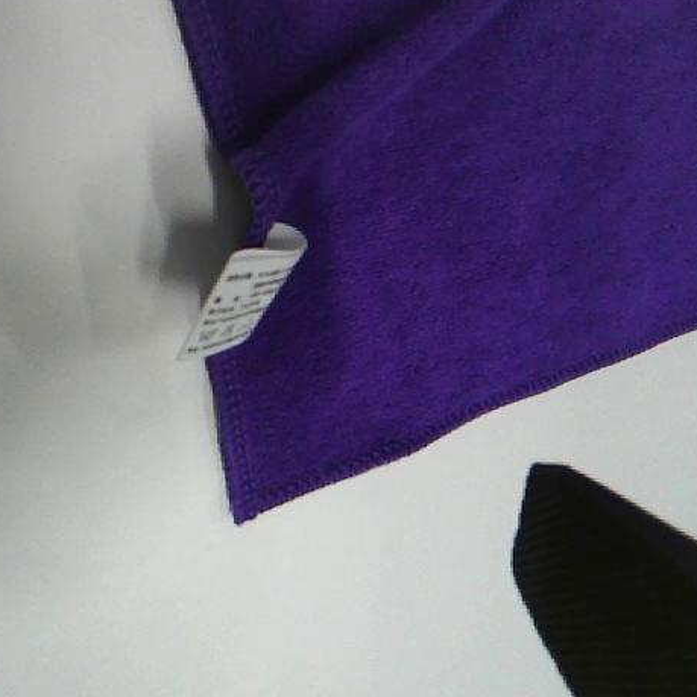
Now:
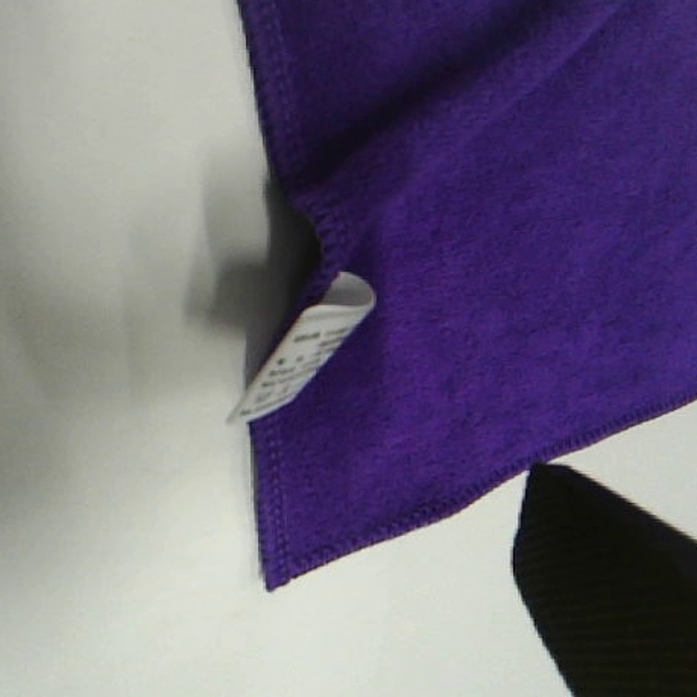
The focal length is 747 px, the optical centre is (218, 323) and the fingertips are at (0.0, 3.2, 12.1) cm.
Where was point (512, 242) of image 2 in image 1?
[450, 197]
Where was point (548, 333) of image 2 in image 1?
[495, 282]
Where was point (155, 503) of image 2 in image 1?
[124, 442]
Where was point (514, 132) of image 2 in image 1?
[442, 95]
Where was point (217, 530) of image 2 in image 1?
[185, 469]
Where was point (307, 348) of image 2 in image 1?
[242, 288]
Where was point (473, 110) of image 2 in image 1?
[390, 72]
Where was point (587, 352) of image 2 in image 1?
[536, 301]
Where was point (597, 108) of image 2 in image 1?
[524, 70]
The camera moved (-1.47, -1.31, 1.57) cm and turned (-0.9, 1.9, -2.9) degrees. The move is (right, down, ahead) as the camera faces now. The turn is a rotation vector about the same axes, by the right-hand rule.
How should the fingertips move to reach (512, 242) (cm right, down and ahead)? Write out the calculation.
Same point in image 1: (450, 197)
Lens distortion: small
With the camera's turn undone = (450, 197) rotated by (0.9, -1.9, 2.9) degrees = (430, 197)
Disparity in x = 430 - 512 = -82 px
Pixels from centre = 430 - 218 = 212 px
Depth = (focal length * move right - pixels from centre * move ahead) / disparity = (747 * (-1.47) - 212 * 1.57) / (-82) = (-1098.09 - 332.84) / (-82) = -1430.93 / (-82) = 17.5 cm
Right of the camera = (x - centre x) * depth / focal length = (512 - 218) * 17.5 / 747 = 6.9 cm
Down from the camera = (y - centre y) * depth / focal length = (242 - 323) * 17.5 / 747 = -1.9 cm
Offset = (right, down, depth) - fingertips = (6.9, -1.9, 17.5) - (0.0, 3.2, 12.1) = (6.9, -5.1, 5.4) cm
Between the fingers? no
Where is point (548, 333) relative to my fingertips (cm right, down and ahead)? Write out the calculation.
Same point in image 1: (495, 282)
Lens distortion: small
With the camera's turn undone = (495, 282) rotated by (0.9, -1.9, 2.9) degrees = (469, 284)
Disparity in x = 469 - 548 = -79 px
Pixels from centre = 469 - 218 = 251 px
Depth = (focal length * move right - pixels from centre * move ahead) / disparity = (747 * (-1.47) - 251 * 1.57) / (-79) = (-1098.09 - 394.07) / (-79) = -1492.16 / (-79) = 18.9 cm
Right of the camera = (x - centre x) * depth / focal length = (548 - 218) * 18.9 / 747 = 8.3 cm
Down from the camera = (y - centre y) * depth / focal length = (333 - 323) * 18.9 / 747 = 0.3 cm
Offset = (right, down, depth) - fingertips = (8.3, 0.3, 18.9) - (0.0, 3.2, 12.1) = (8.3, -2.9, 6.8) cm
Between the fingers? no
